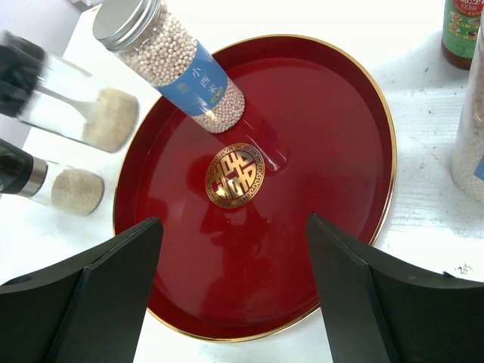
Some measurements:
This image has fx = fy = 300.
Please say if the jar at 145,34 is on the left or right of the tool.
Left, no doubt.
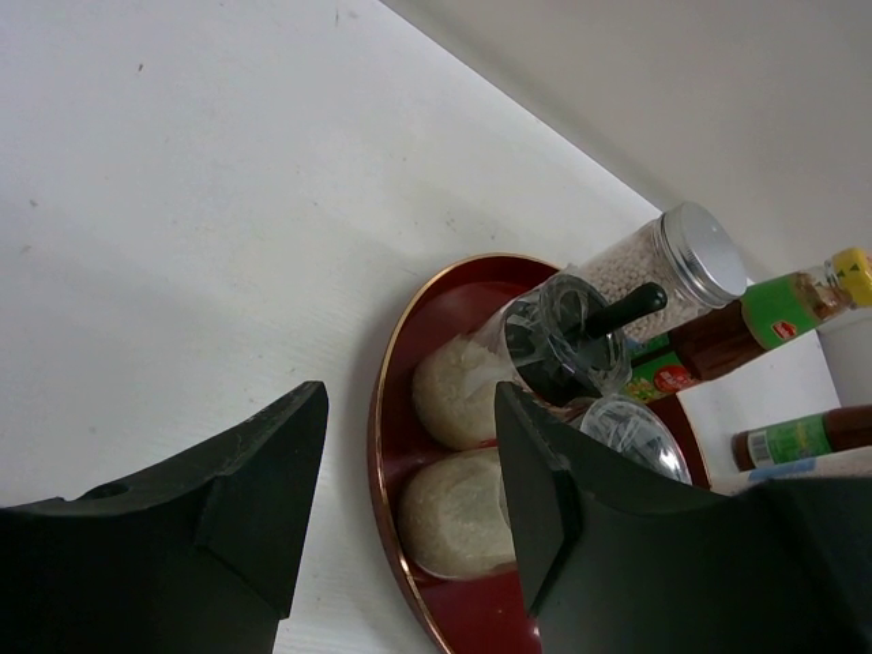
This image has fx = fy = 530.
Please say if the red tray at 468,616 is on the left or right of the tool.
Right, no doubt.
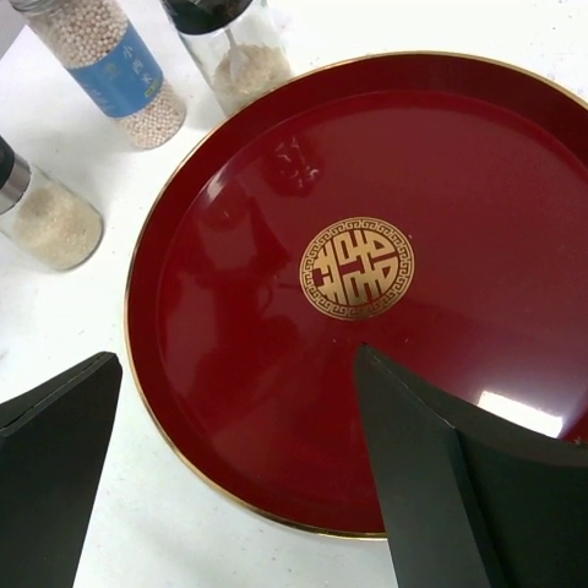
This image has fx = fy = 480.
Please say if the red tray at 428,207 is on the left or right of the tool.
Right, no doubt.
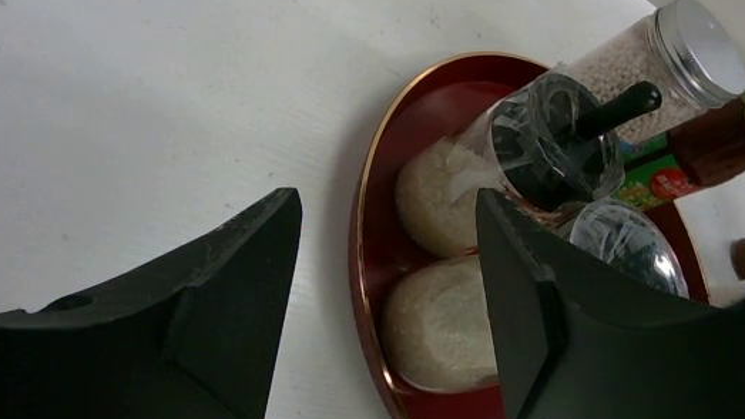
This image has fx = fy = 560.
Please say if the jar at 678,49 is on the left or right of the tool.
Right, no doubt.
